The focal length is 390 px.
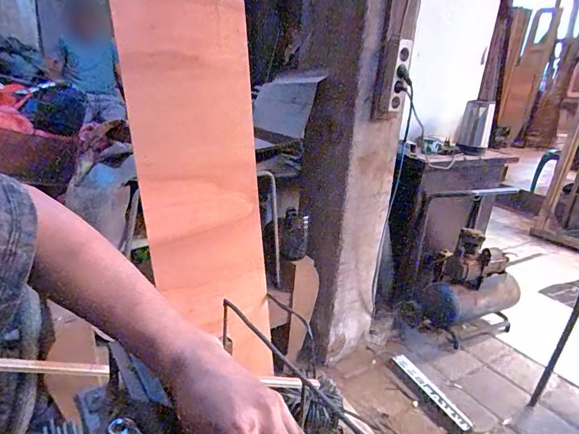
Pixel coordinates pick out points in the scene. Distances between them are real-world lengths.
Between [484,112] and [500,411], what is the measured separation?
1.262m

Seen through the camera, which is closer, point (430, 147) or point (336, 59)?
point (336, 59)

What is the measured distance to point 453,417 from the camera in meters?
1.290

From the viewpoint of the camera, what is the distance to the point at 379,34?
1449mm

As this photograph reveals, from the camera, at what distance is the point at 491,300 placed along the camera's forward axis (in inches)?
67.07

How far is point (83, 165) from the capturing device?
1149 mm

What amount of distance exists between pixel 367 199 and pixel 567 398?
1.063 metres

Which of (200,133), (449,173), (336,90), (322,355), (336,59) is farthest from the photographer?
(449,173)

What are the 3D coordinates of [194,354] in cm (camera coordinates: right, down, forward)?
(-7.7, 11.2, 31.6)

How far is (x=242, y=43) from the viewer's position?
1.019 metres

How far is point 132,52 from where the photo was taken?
933 mm

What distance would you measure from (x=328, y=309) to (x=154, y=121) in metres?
0.908

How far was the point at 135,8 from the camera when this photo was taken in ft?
2.946

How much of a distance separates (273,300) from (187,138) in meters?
0.554

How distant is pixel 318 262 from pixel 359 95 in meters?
0.595

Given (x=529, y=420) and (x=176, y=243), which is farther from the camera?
(x=529, y=420)

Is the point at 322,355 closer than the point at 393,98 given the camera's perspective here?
No

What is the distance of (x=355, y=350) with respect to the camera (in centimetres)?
158.2

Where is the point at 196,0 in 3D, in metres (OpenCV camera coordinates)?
(-0.223, -0.516, 0.925)

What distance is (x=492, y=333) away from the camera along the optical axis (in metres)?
1.784

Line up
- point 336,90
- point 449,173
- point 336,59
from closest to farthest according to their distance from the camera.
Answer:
point 336,59 < point 336,90 < point 449,173

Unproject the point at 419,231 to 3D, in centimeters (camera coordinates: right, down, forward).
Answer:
(62.4, 6.8, 185.6)

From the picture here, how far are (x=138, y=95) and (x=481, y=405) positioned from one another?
1521mm
